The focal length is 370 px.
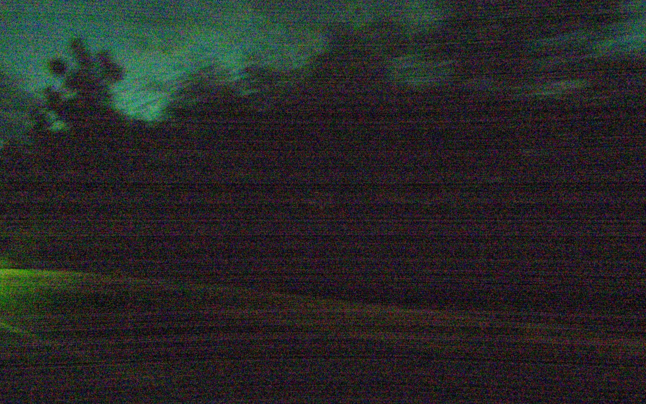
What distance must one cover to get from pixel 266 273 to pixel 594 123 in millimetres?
5562

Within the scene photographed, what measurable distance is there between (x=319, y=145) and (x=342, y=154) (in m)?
0.73

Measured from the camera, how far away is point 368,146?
16.1 ft

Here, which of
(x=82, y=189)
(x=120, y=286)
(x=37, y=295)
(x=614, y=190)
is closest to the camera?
(x=614, y=190)

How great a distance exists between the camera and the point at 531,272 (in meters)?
4.93

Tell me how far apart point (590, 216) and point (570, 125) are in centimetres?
127

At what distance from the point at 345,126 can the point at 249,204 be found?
88.0 inches

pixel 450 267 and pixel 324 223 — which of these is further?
pixel 324 223

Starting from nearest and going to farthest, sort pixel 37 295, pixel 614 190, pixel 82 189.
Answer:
pixel 614 190 < pixel 37 295 < pixel 82 189

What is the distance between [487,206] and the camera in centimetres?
598

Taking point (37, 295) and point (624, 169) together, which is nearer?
point (624, 169)

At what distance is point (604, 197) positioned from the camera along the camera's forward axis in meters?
4.13

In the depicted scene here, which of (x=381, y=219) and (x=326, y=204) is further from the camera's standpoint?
(x=326, y=204)

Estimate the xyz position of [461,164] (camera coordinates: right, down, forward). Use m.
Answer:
(2.39, -0.61, 6.23)

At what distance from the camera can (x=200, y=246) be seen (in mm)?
7106

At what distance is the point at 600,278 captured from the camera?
4149mm

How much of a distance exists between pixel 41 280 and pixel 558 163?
8.33 m

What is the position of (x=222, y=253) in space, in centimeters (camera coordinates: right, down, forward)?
(-175, 86, 643)

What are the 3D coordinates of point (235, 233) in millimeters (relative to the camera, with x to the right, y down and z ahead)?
(-1532, 536, 6429)

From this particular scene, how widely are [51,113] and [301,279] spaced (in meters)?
9.77

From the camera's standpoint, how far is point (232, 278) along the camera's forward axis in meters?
7.08

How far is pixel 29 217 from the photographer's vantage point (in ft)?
56.7

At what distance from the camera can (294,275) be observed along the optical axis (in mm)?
6448
